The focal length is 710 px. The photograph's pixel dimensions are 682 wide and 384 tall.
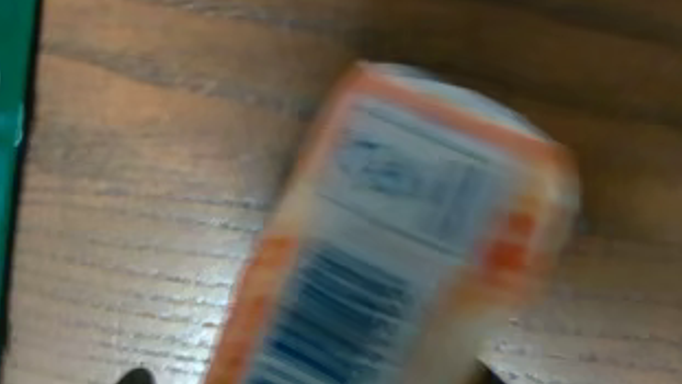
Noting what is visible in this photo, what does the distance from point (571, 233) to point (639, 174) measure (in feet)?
0.049

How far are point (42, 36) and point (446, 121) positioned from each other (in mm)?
93

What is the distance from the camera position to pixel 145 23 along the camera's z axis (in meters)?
0.131

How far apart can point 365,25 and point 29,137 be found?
0.228 feet

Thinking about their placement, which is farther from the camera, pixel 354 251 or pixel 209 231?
pixel 209 231

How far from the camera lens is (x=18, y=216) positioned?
14.0cm

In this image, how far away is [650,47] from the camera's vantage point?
0.121 m

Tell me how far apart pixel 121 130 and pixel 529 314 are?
8.3 cm

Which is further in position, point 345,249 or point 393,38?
point 393,38

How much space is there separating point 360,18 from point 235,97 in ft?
0.089

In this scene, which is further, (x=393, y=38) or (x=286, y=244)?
(x=393, y=38)

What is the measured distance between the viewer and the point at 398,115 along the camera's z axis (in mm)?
75

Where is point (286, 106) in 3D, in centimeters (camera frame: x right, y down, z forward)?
(-1.0, -1.6, 13.0)

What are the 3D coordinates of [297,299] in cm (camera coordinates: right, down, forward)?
(-0.5, 1.2, 7.8)

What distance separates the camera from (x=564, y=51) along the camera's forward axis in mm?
122

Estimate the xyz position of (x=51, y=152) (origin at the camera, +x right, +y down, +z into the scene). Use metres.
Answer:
(-0.057, -0.008, 0.137)

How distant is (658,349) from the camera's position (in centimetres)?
12.8

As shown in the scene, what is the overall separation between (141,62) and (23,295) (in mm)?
54

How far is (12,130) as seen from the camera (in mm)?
134

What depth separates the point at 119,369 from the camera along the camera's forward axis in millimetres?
142

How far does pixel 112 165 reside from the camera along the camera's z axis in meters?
0.136
